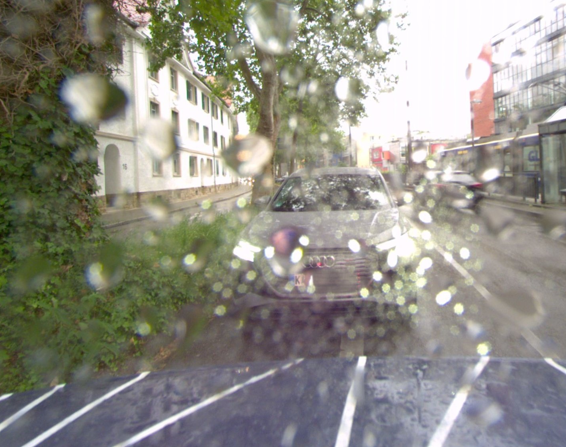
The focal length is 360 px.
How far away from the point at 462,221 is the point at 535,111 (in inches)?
1293

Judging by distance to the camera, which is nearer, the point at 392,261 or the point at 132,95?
the point at 392,261

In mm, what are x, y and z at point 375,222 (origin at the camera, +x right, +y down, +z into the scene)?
(1063, -2, 3990)

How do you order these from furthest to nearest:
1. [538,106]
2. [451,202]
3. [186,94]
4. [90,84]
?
[538,106] > [186,94] > [451,202] > [90,84]

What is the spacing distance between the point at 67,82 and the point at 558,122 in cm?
1170

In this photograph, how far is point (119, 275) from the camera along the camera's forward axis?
13.3 feet

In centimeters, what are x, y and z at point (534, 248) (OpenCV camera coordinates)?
(498, 56, 641)

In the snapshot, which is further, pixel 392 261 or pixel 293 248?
pixel 293 248

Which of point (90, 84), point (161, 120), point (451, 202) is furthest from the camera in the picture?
point (161, 120)

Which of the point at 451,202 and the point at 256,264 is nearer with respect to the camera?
the point at 256,264

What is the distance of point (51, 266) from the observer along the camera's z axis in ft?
12.0

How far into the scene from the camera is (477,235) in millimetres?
8000

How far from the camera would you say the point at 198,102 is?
3241 cm

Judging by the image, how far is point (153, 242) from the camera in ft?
26.9

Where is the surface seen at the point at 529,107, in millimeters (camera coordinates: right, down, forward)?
(26636, -12273, 33375)

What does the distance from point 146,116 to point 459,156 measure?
19.7m

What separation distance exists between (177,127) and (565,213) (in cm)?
2492

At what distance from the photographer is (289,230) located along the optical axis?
156 inches

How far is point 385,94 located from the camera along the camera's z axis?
55.9 feet

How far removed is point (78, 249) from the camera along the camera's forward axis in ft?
12.8

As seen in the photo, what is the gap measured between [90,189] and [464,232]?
783 cm

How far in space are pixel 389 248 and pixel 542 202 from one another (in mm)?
10062

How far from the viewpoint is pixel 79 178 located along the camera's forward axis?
409 centimetres
